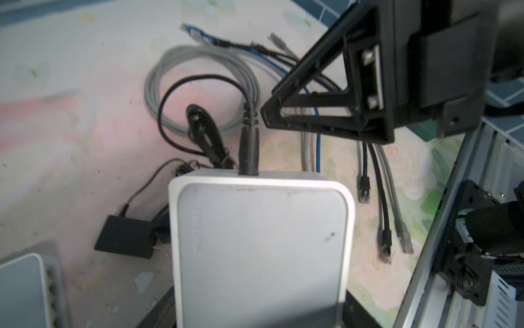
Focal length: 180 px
* **the plug located at (364, 187) offset left or right:** 17.8 centimeters right.
* **the plug located at (364, 187) z-depth:** 29.1 centimeters.
